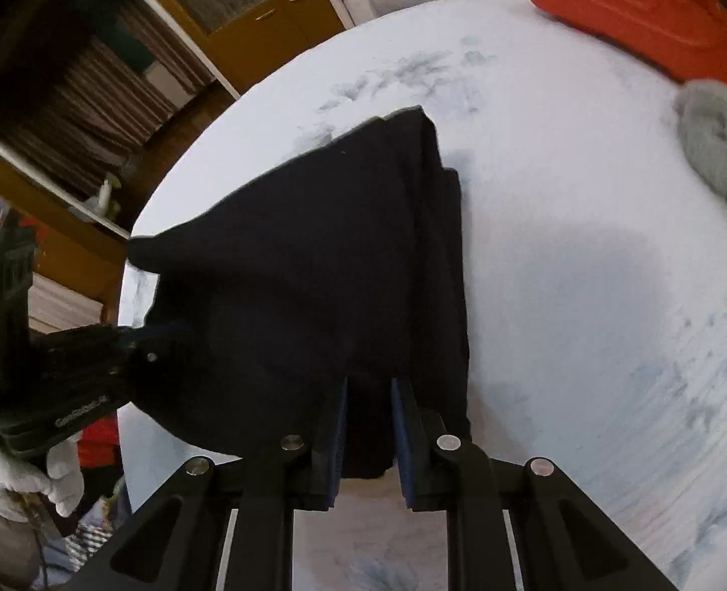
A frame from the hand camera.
- camera-to-surface at (x=446, y=484) distance (inches): 2.5
- farther item, the surface at (x=293, y=418) vs the surface at (x=204, y=79): surface at (x=204, y=79)
- camera-nearest of the surface at (x=554, y=228) and the surface at (x=363, y=551): surface at (x=363, y=551)
- proximity winner the surface at (x=176, y=71) vs the surface at (x=336, y=312): surface at (x=336, y=312)
- range the surface at (x=176, y=71) to the surface at (x=293, y=418) (inches): 167.5
